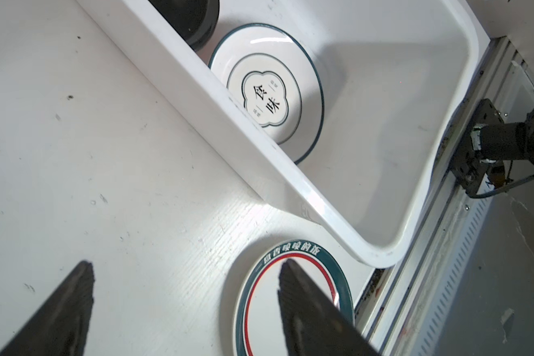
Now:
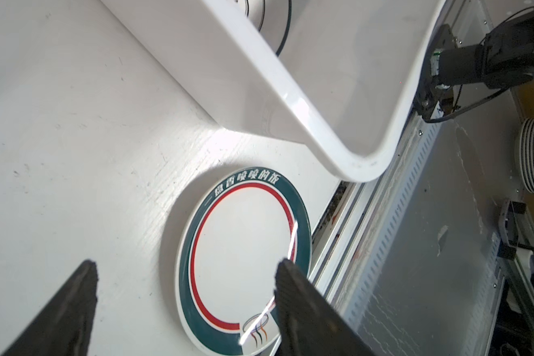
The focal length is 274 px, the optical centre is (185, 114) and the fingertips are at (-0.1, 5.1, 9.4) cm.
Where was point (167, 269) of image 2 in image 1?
[225, 325]
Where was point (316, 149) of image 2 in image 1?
[341, 242]
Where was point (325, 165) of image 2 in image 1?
[349, 253]
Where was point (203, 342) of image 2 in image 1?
out of view
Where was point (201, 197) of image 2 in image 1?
[253, 263]
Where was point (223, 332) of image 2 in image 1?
out of view
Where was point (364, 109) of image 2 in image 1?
[384, 204]
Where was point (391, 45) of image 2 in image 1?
[408, 149]
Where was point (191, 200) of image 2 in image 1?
[244, 265]
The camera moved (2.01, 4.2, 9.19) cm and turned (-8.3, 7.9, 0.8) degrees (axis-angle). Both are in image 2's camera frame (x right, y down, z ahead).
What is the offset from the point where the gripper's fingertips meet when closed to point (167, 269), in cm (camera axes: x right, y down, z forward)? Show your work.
In image 1: (225, 325)
Lens distortion: small
Corrected for the turn = (225, 325) rotated by (8.3, -7.9, -0.8) degrees = (187, 266)
Shift in x = 187 − 167 = 20 px
Pixels from centre = 187 − 185 = 2 px
Depth = (focal length × move right − pixels from centre × move ahead) / shift = (274 × 2.01 − 2 × 9.19) / 20 = (550.74 − 18.38) / 20 = 532.36 / 20 = 26.6 cm
Right of the camera ≈ -1.8 cm
Down from the camera ≈ 14.1 cm
Offset = (right, down, depth) − fingertips = (-1.8, 14.1, 26.6) − (-0.1, 5.1, 9.4) = (-1.7, 9.0, 17.2) cm
Is that point where the fingertips would close? no
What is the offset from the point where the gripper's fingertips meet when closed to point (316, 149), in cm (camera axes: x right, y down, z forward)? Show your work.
In image 1: (341, 242)
Lens distortion: small, but non-square pixels can throw off triangulation
Estimated depth ≈ 15.6 cm
Right of the camera = (x − centre x) × depth / focal length = (316 − 185) × 15.6 / 274 = 7.5 cm
Down from the camera = (y − centre y) × depth / focal length = (149 − 114) × 15.6 / 274 = 2.0 cm
Offset = (right, down, depth) − fingertips = (7.5, 2.0, 15.6) − (-0.1, 5.1, 9.4) = (7.6, -3.1, 6.2) cm
Is that point where the fingertips would close? no
